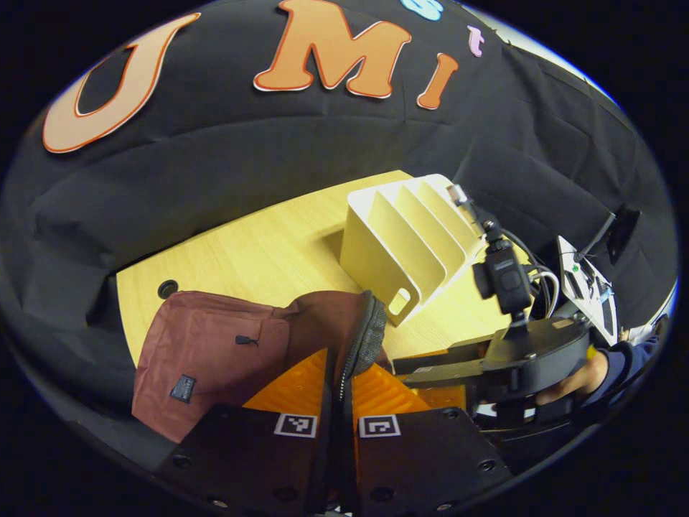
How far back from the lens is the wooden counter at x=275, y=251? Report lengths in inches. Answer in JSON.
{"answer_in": 21.0}
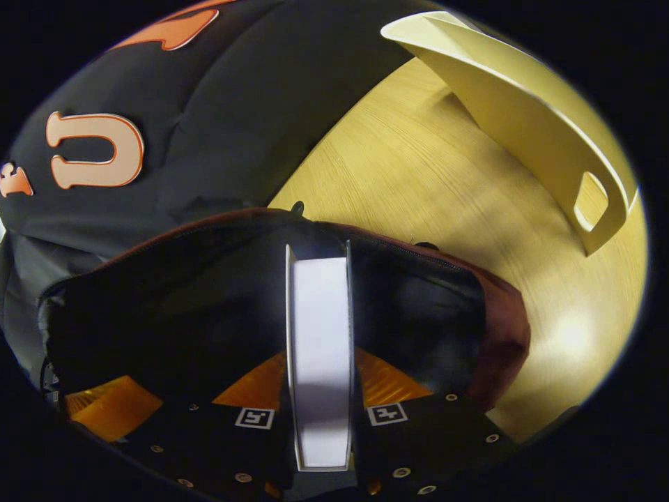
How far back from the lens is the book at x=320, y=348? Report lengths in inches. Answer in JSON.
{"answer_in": 4.2}
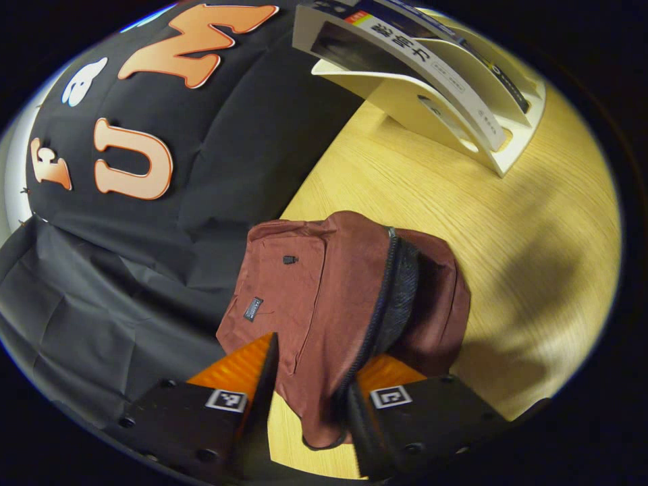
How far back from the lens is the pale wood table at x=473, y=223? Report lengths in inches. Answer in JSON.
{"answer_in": 7.5}
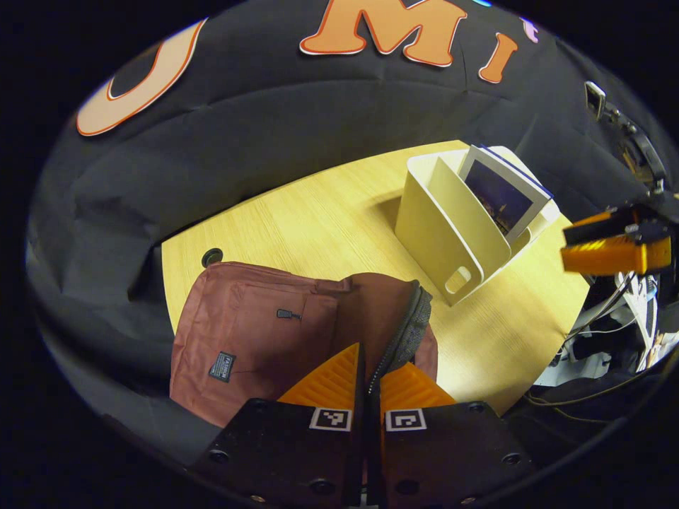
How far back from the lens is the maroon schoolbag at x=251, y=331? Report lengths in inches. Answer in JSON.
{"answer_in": 11.8}
